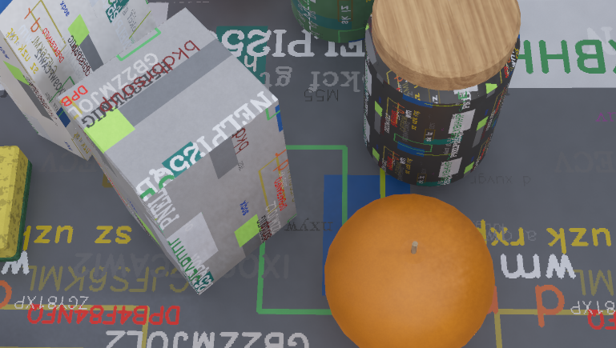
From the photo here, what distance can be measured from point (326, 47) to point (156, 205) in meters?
0.211

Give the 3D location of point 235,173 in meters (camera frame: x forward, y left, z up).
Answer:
(0.370, 0.033, 0.000)

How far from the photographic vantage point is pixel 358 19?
486 millimetres

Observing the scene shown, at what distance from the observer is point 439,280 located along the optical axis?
1.204 ft

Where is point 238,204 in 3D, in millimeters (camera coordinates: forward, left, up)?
(396, 34, -15)

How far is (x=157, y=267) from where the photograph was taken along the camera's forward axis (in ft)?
1.495

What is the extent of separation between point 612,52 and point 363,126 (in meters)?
0.165

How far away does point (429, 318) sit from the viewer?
367mm

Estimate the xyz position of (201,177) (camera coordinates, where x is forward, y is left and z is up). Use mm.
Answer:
(349, 46, -1)

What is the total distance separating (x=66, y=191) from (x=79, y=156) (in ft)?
0.076

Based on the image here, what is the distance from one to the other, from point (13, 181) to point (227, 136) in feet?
0.583

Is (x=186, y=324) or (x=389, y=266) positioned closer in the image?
(x=389, y=266)

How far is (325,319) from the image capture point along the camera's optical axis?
0.438 meters

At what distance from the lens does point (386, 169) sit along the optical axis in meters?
0.463

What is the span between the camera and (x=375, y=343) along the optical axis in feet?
1.249

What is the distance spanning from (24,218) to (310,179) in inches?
6.54

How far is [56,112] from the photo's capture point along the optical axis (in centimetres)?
43.4

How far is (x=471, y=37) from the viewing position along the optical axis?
14.52 inches

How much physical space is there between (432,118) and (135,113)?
5.52 inches
